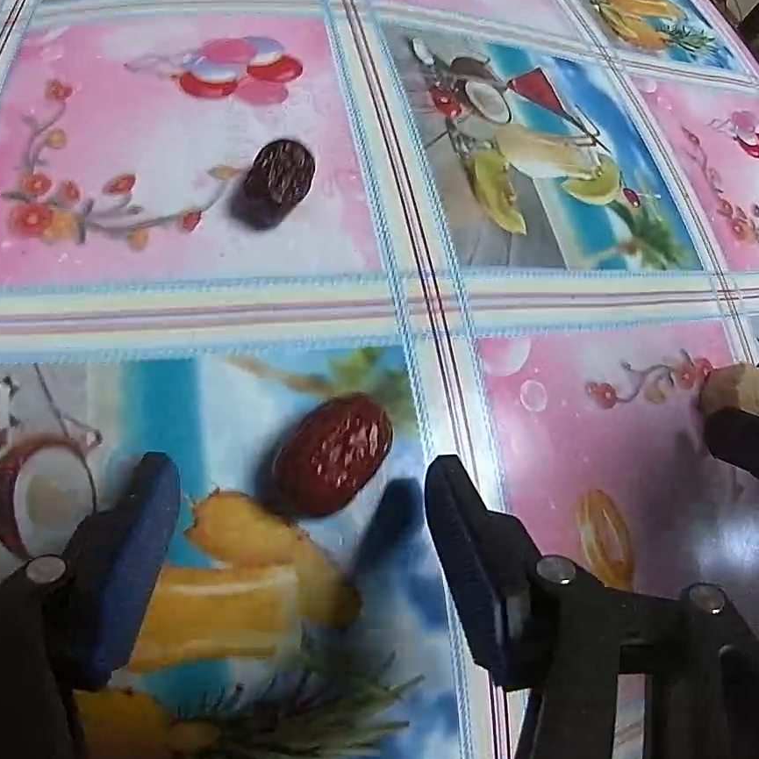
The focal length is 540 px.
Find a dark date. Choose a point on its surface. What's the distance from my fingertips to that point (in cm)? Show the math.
Where the fingertips would meet: pixel (303, 465), depth: about 13.1 cm
Dark date: pixel (336, 449), depth: about 11.5 cm
Forward = object depth - fingertip depth = 11.5 - 13.1 = -1.6 cm
Right of the fingertips: about 0.7 cm
Down from the fingertips: about -0.8 cm
Distance = sqrt(forward^2 + right^2 + down^2) = sqrt((-1.6)^2 + 0.7^2 + (-0.8)^2) = 1.9 cm
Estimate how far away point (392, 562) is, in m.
0.121
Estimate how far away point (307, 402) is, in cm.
13.5
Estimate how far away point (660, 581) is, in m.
0.126
